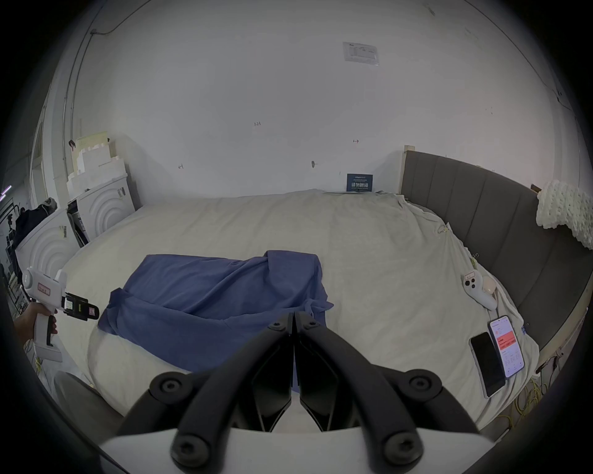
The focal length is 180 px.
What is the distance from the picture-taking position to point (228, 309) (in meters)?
0.331

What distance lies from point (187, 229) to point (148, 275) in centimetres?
30.4

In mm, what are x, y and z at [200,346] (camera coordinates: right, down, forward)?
(-182, 207, 259)

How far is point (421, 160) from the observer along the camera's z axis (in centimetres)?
71.1

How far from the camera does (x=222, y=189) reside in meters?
1.158

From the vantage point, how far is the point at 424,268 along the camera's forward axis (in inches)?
15.70

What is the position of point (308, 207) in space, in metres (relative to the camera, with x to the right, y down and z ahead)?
(0.052, -0.143, 0.822)

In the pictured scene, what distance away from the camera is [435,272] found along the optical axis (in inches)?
14.95

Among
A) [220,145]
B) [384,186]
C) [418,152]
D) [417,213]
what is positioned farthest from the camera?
[384,186]

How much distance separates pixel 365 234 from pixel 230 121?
1.053 m

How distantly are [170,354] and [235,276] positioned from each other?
0.234 meters

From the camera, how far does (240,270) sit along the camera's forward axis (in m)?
0.402

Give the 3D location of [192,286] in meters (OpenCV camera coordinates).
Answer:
(-0.266, 0.126, 0.385)

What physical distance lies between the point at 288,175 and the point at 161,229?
2.660 ft

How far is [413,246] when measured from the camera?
489 millimetres

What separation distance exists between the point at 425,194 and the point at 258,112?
105.7 centimetres

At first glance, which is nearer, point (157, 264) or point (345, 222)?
point (157, 264)

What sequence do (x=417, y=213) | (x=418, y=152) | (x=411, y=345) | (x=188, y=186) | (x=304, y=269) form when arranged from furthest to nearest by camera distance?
(x=188, y=186) > (x=418, y=152) > (x=417, y=213) > (x=304, y=269) > (x=411, y=345)

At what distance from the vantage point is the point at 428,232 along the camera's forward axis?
0.546m

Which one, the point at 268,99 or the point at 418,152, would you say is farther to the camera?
the point at 268,99

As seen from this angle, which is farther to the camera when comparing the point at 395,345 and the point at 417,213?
the point at 417,213

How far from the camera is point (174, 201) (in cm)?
112.0

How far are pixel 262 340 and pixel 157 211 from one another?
1.305 m
